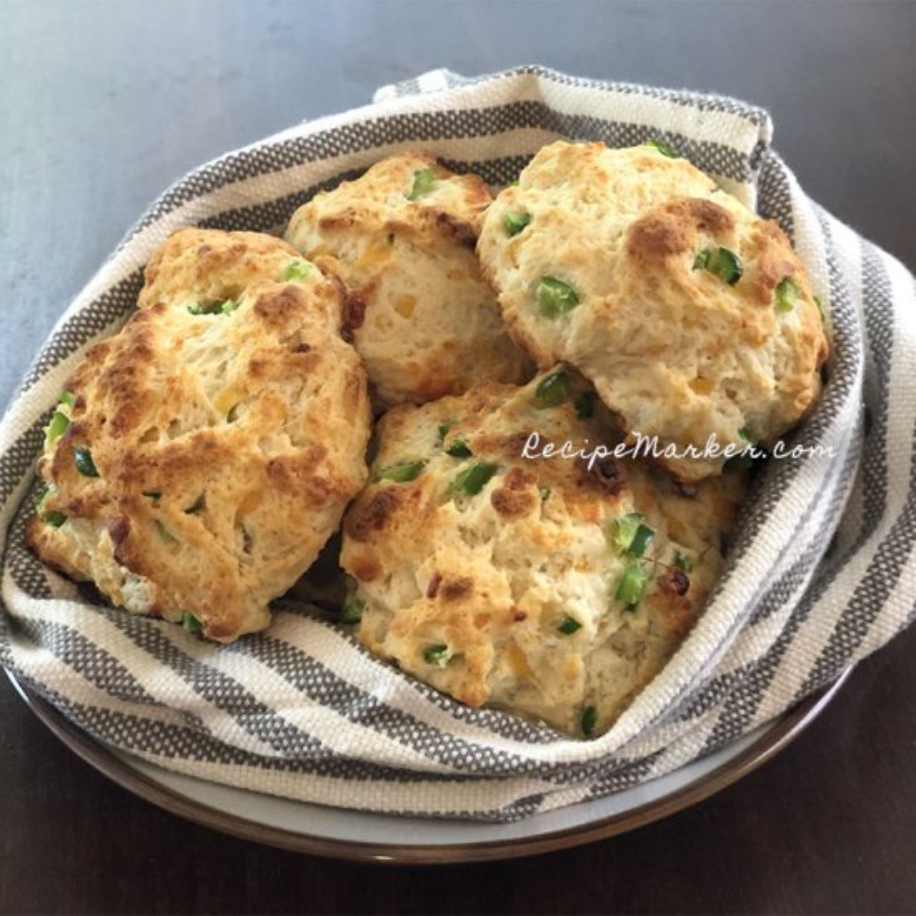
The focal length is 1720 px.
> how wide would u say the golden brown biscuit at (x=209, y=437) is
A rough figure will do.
Approx. 0.09 meters
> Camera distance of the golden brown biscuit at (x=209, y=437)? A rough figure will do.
Approx. 0.38 meters
